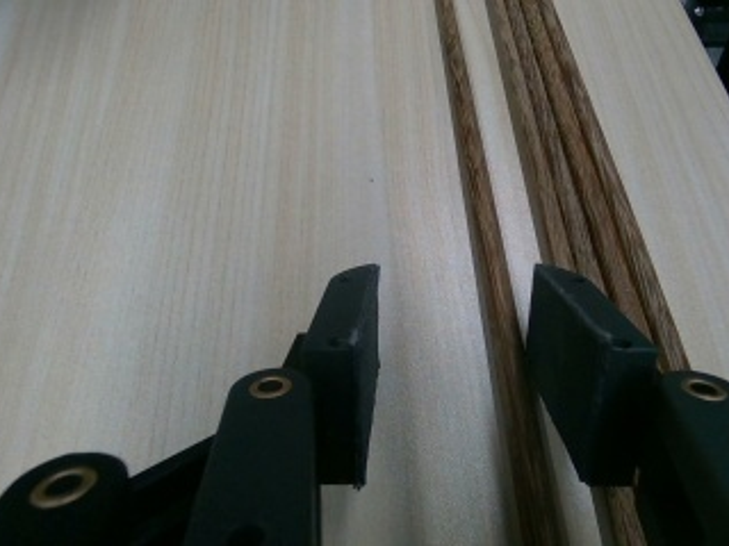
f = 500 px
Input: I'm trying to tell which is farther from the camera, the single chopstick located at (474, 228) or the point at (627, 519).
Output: Looks like the single chopstick located at (474, 228).
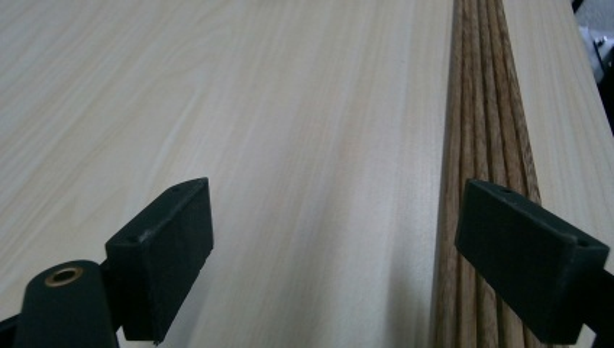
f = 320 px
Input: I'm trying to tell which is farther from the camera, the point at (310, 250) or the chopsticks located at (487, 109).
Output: Looks like the chopsticks located at (487, 109).
